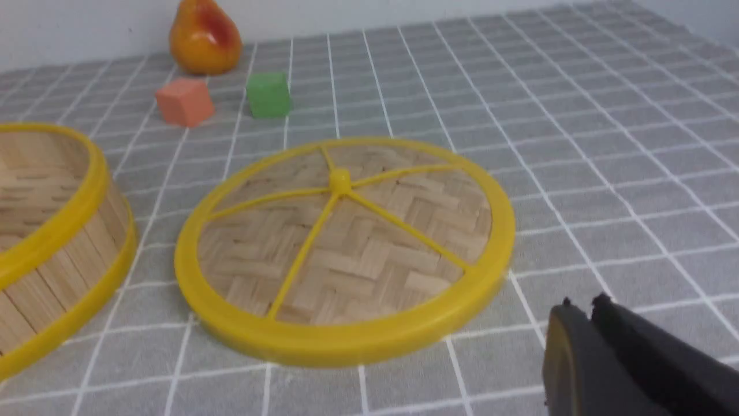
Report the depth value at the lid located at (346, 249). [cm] I'd estimate 31.6 cm.
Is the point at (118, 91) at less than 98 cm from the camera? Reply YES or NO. YES
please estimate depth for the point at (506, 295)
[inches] Close to 12.2 in.
